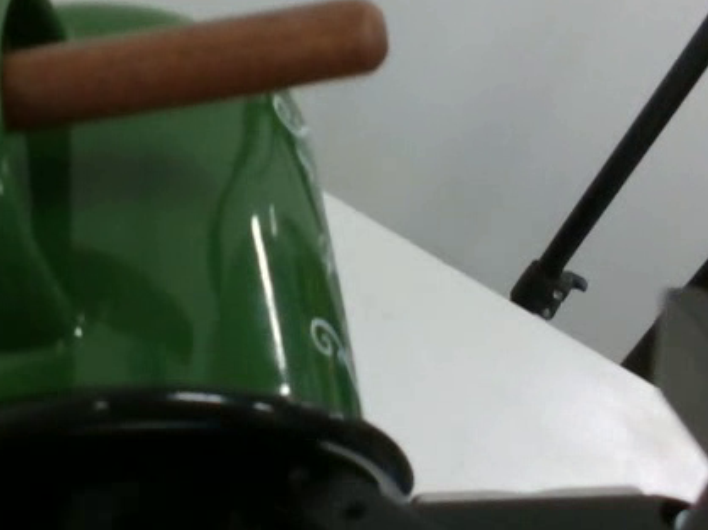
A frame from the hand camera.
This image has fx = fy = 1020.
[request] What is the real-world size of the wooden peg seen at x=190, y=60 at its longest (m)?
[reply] About 0.045 metres
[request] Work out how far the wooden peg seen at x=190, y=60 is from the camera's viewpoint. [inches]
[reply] About 4.7 inches
